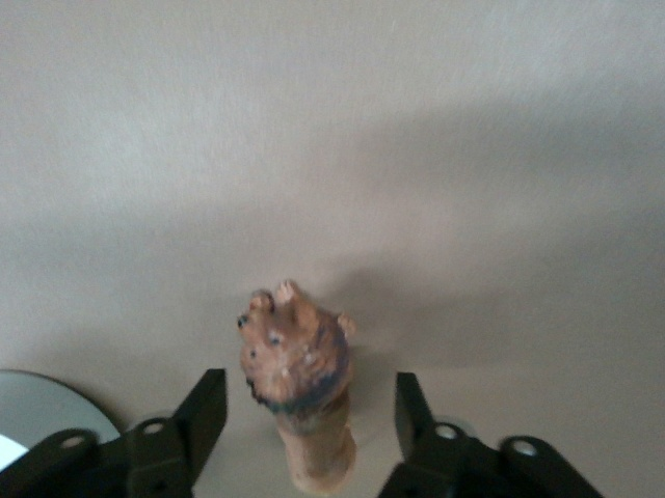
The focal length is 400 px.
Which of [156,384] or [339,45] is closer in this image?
[339,45]

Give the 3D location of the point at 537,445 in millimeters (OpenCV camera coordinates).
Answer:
(52, 50, 103)

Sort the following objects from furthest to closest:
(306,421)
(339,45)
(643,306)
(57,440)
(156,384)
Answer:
1. (156,384)
2. (643,306)
3. (339,45)
4. (306,421)
5. (57,440)

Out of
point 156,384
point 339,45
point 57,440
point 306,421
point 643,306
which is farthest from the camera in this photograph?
point 156,384

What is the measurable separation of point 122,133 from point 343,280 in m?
0.115

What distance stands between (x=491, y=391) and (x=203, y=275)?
0.148 meters

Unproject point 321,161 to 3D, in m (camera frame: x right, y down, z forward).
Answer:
(-0.006, -0.039, 0.170)

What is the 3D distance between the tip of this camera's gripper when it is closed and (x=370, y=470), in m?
0.074

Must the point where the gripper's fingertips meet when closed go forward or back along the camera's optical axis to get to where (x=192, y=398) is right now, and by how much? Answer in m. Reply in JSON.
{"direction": "back", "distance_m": 0.033}

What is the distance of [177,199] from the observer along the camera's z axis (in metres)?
0.178

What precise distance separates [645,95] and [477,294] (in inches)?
3.98

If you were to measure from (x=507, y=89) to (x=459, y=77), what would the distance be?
2.0cm

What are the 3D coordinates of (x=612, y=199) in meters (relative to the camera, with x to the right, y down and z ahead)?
(0.115, -0.022, 0.166)

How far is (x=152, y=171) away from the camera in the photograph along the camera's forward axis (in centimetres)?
17.5

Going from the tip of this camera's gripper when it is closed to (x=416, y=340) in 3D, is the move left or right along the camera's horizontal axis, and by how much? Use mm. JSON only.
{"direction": "right", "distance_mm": 48}

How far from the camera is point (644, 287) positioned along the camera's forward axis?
175 mm

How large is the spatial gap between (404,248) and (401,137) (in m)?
0.047

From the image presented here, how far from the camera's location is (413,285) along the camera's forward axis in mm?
181

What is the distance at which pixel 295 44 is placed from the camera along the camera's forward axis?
0.158 meters

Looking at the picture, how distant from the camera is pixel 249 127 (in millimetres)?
168

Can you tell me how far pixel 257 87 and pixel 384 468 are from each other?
0.194 metres

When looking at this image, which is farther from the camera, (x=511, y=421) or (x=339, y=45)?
(x=511, y=421)

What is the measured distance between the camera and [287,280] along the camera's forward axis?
18.1 centimetres

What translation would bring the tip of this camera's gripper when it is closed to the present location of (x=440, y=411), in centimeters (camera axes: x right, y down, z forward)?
(6.2, 1.6, 3.3)

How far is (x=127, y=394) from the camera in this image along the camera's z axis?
0.679ft

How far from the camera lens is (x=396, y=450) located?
0.205m
